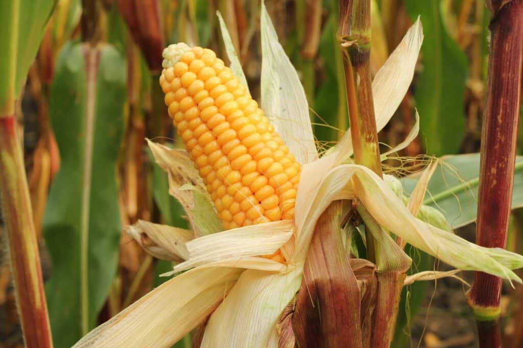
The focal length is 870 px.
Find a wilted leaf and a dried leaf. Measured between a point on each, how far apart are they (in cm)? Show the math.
Wilted leaf: pixel (83, 187), depth ≈ 97.8 cm
Dried leaf: pixel (161, 240), depth ≈ 64.7 cm
Gap across the image ≈ 13.1 cm
Depth gap = 97.8 - 64.7 = 33.1 cm
Straight-line distance = √(gap across the image² + depth gap²) = √(13.1² + 33.1²) = 35.6 cm
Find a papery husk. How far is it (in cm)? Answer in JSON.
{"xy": [165, 311], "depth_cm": 58.5}
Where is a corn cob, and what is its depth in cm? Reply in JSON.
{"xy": [229, 139], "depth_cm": 59.8}
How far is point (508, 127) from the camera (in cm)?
55.8
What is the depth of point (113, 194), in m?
0.99
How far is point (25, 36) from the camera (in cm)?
66.3
